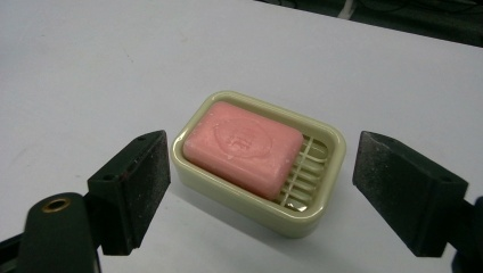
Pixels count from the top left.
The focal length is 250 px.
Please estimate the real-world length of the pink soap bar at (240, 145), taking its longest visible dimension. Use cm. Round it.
7 cm
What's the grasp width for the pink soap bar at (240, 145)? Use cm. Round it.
5 cm
